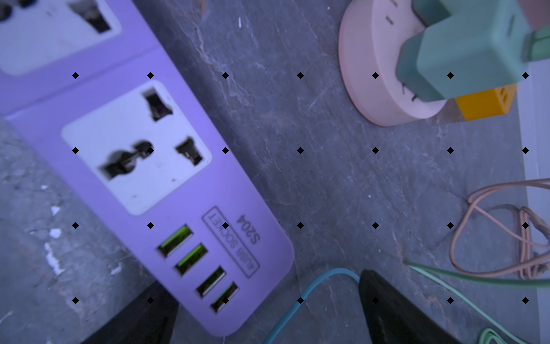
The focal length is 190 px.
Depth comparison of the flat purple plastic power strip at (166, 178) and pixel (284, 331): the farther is pixel (284, 331).
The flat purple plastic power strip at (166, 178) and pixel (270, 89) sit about 3.2 inches from each other.
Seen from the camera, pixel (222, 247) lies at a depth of 3.1 inches.
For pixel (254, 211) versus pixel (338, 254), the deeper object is pixel (338, 254).
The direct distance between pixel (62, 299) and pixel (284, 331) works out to 4.7 inches.
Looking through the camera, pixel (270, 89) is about 4.7 inches away.
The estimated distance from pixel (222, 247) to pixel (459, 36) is 5.8 inches.
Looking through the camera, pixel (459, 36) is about 3.8 inches away.
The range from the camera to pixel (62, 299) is 3.2 inches.
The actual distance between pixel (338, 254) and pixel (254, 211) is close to 3.8 inches.
